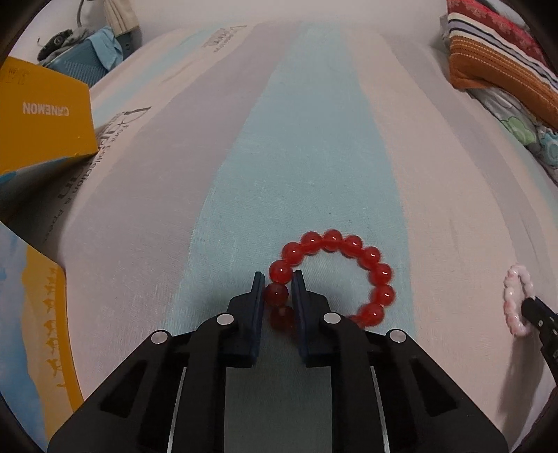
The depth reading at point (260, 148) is eighteen centimetres.
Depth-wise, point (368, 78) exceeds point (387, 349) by twenty-two centimetres.
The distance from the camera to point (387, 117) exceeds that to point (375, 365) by fifteen centimetres.
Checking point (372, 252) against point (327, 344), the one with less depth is point (327, 344).
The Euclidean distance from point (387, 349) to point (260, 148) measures seventeen centimetres.
